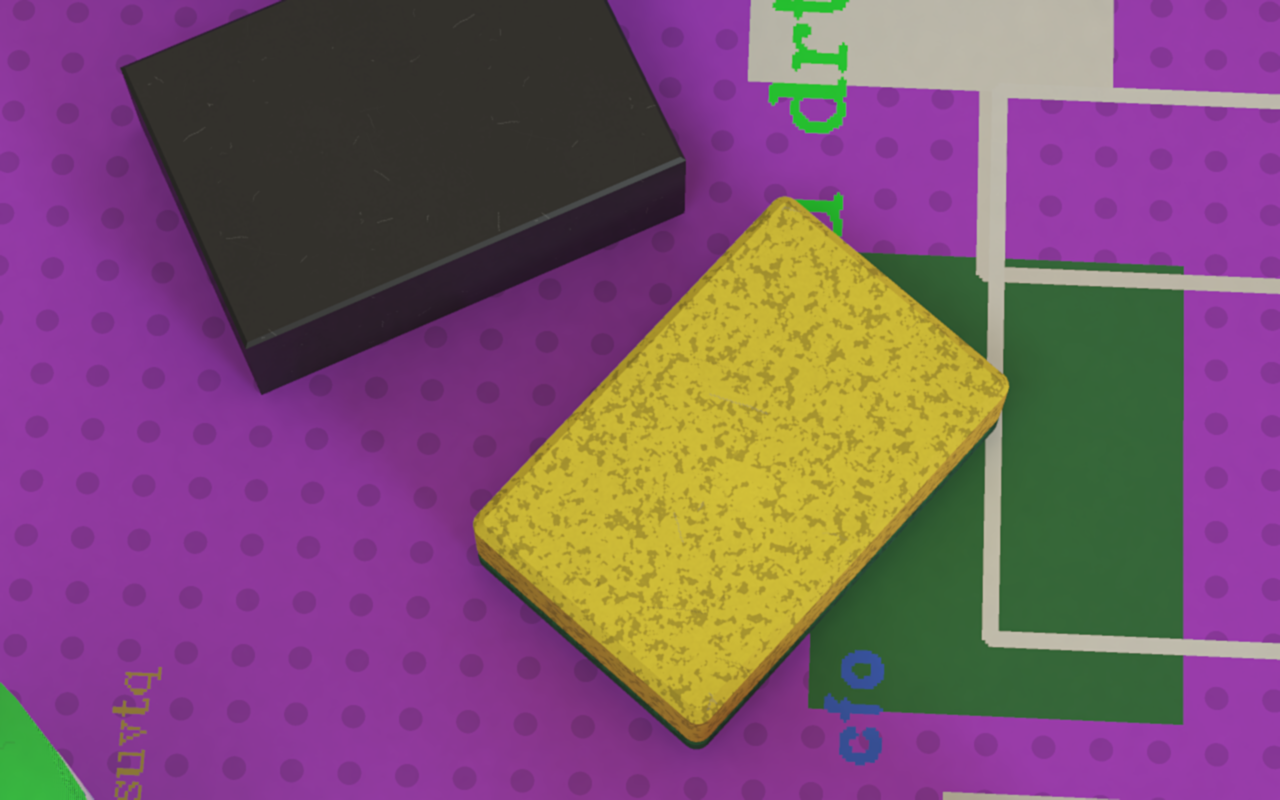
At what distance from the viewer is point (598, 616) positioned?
65.2cm

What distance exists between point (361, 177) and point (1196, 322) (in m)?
0.16

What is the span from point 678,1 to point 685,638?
0.449 ft

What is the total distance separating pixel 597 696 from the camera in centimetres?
67.4

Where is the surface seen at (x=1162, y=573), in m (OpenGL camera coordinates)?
(0.098, -0.032, -0.680)

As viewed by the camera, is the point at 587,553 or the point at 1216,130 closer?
the point at 587,553

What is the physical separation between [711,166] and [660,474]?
7.5 centimetres

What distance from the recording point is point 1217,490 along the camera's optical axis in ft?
2.25

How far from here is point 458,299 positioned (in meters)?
0.69

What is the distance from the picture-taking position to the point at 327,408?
0.69 m

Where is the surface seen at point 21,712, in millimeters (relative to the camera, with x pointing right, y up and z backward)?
(-82, -41, -482)

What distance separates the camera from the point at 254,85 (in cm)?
67.7

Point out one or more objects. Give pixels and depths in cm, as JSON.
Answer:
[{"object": "sponge", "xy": [739, 471], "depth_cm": 66.0}]

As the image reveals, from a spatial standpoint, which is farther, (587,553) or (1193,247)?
(1193,247)

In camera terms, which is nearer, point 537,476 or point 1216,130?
point 537,476

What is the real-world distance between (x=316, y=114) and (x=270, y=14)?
22 mm

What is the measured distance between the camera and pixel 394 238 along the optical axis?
0.67m

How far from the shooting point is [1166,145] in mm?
706
